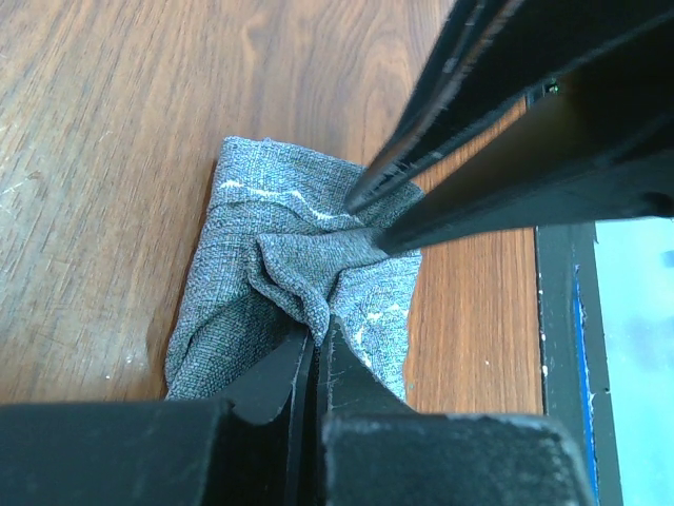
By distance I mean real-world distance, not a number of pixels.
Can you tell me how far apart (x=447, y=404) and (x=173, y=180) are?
0.165 m

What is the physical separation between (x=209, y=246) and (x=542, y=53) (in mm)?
100

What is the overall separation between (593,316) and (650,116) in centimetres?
33.0

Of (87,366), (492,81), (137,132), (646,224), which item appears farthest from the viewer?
(646,224)

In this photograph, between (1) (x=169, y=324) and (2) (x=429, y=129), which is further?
(1) (x=169, y=324)

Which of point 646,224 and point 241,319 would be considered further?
point 646,224

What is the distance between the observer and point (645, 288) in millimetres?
498

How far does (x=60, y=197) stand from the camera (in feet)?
0.371

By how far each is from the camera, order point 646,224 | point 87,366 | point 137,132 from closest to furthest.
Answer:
point 87,366 < point 137,132 < point 646,224

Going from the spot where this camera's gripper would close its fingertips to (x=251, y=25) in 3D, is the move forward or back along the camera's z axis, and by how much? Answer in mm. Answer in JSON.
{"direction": "forward", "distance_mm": 25}

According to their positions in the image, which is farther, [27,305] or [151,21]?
[151,21]

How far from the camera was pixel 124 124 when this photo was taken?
5.08 inches

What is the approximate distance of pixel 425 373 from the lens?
0.202m

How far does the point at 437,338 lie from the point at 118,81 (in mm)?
177

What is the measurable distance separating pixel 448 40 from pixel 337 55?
94 mm

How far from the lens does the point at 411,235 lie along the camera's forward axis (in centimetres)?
13.1

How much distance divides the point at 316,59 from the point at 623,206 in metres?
0.154

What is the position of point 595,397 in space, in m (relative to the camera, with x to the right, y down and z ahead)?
(0.202, 0.114, 0.326)

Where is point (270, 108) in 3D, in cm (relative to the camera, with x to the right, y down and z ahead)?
(-3.1, -6.2, 17.1)

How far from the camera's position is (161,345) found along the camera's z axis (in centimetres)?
12.3

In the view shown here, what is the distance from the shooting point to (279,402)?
7.4 centimetres

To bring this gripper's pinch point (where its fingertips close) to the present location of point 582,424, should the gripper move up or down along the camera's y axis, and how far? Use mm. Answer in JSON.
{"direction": "down", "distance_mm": 101}

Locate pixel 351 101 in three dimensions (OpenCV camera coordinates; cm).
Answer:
(0.4, -7.8, 20.7)

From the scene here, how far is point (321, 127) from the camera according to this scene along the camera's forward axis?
18.9 cm

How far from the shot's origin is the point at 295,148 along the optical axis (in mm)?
148

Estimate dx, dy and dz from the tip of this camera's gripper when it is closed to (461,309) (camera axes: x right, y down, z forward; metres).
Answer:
(0.076, 0.006, 0.087)

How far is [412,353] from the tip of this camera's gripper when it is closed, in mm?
69
